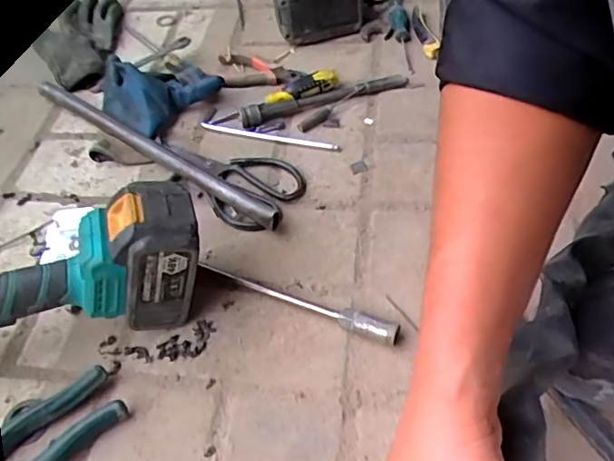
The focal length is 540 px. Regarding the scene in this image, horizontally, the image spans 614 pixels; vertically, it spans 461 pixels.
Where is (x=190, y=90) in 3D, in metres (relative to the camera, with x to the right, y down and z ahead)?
(-0.142, -0.170, 0.656)

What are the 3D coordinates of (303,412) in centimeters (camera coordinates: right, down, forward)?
(-0.3, 14.0, 41.4)

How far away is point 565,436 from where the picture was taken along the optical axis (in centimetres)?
38.6

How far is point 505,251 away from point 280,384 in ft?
0.77

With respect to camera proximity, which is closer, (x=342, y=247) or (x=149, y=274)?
(x=149, y=274)

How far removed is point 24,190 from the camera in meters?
0.59

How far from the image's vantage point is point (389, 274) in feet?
1.62

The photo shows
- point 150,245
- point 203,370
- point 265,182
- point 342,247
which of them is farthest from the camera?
point 265,182

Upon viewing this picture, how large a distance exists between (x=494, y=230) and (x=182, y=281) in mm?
254

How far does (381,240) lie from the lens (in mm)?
516

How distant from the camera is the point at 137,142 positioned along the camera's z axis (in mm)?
602

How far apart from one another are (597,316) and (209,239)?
34.3cm

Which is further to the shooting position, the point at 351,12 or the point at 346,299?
the point at 351,12

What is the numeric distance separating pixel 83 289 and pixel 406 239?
28.9 cm

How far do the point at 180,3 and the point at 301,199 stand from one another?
1.512ft

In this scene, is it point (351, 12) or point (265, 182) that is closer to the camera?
point (265, 182)

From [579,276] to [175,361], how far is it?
32.6cm

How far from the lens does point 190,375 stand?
17.46 inches

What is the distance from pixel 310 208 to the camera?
55.8 cm

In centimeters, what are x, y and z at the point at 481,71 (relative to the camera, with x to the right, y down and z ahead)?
(8.8, -8.1, 27.3)

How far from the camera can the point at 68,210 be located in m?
0.56

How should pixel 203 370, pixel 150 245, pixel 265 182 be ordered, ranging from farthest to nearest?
1. pixel 265 182
2. pixel 203 370
3. pixel 150 245

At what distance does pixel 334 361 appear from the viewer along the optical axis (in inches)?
17.35
